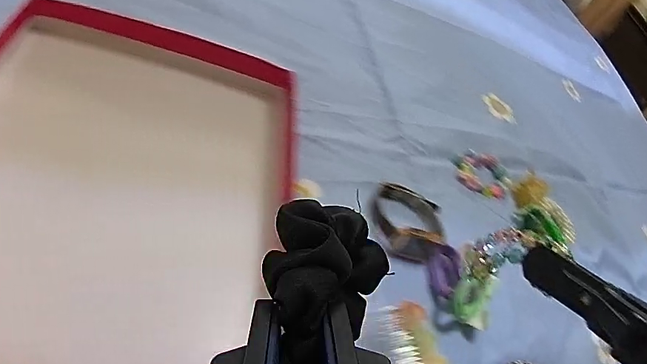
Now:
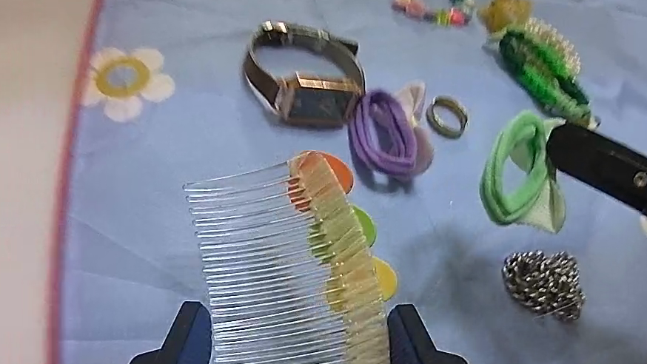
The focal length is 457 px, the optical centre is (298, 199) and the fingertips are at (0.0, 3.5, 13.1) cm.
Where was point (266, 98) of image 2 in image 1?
[384, 236]
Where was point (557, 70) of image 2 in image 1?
[558, 240]
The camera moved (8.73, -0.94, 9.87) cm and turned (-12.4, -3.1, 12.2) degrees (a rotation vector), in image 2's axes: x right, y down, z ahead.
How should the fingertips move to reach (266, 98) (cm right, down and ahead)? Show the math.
In image 1: (384, 236)
Lens distortion: small
With the camera's turn undone = (384, 236) rotated by (12.4, 3.1, -12.2) degrees = (406, 115)
Parallax in x = 406 - 266 = 140 px
Pixels from centre = 406 - 298 = 108 px
Depth = (focal length * move right - pixels from centre * move ahead) / parallax = (457 * 8.73 - 108 * 9.87) / 140 = (3989.61 - 1065.96) / 140 = 2923.65 / 140 = 20.9 cm
Right of the camera = (x - centre x) * depth / focal length = (266 - 298) * 20.9 / 457 = -1.5 cm
Down from the camera = (y - centre y) * depth / focal length = (98 - 199) * 20.9 / 457 = -4.6 cm
From the fingertips = (right, down, depth) - fingertips = (-1.5, -4.6, 20.9) - (0.0, 3.5, 13.1) = (-1.5, -8.1, 7.8) cm
Between the fingers? no
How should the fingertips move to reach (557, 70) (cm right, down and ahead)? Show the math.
In image 1: (558, 240)
Lens distortion: too large to triangulate
Estimated depth: about 26.0 cm
Right of the camera: about 17.3 cm
Down from the camera: about -8.6 cm
From the fingertips = (right, down, depth) - fingertips = (17.3, -8.6, 26.0) - (0.0, 3.5, 13.1) = (17.3, -12.1, 12.9) cm
Between the fingers? no
